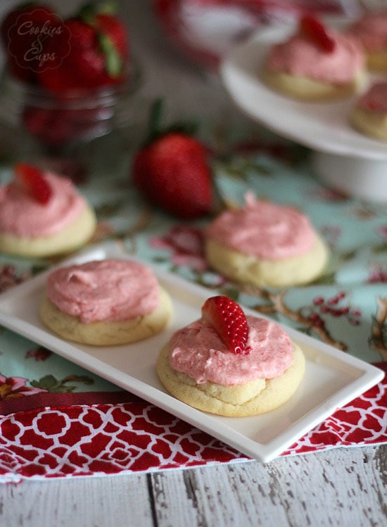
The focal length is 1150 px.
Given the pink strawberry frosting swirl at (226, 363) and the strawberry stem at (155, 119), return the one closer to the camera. Looks like the pink strawberry frosting swirl.
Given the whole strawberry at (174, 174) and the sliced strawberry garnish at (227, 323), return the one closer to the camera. Looks like the sliced strawberry garnish.
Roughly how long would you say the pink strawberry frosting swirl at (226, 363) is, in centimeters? My estimate is 5.4 centimetres.
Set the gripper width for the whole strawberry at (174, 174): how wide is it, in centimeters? 4.3 centimetres
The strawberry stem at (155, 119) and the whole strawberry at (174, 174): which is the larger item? That's the whole strawberry.
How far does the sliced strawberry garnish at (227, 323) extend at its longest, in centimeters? I'd guess 3.0 centimetres.
